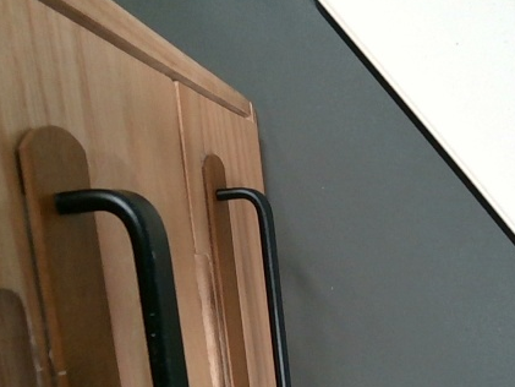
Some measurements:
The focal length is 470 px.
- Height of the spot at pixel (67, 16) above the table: 25.1 centimetres
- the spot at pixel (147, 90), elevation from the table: 19.7 centimetres
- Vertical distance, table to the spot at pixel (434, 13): 0.0 centimetres
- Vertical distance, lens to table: 41.2 centimetres
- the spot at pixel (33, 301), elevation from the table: 29.4 centimetres
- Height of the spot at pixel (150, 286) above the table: 27.8 centimetres
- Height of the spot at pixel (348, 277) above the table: 0.0 centimetres
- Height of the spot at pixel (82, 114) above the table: 25.3 centimetres
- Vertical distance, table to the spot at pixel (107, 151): 24.0 centimetres
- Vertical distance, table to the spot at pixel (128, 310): 24.6 centimetres
